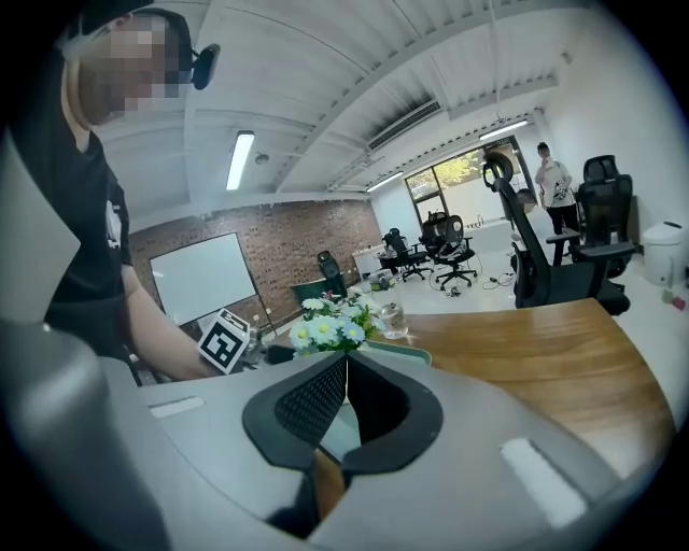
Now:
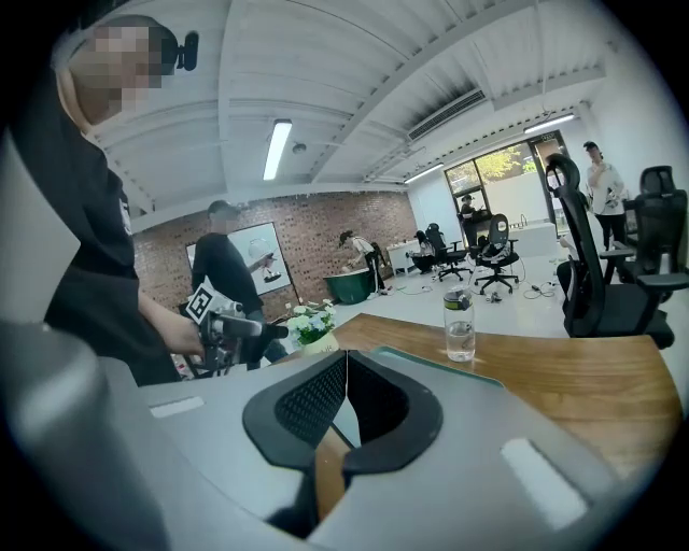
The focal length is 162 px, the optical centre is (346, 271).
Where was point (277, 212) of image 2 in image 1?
[240, 222]
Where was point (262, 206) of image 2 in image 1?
[225, 216]
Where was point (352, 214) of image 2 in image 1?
[317, 223]
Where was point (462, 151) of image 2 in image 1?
[421, 159]
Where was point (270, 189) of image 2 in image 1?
[234, 200]
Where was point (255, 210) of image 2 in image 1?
[219, 220]
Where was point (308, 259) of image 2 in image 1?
[274, 269]
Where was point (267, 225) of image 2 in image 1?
[230, 236]
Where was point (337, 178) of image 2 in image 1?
[301, 187]
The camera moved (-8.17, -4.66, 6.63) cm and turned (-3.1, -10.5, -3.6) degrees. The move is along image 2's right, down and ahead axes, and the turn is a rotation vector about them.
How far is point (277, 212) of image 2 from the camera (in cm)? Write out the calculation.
Match in image 1: (240, 222)
Lens distortion: too large to triangulate
Depth ≈ 294.8 cm
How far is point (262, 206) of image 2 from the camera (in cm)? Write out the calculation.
Match in image 1: (225, 216)
Lens distortion: too large to triangulate
Depth ≈ 279.7 cm
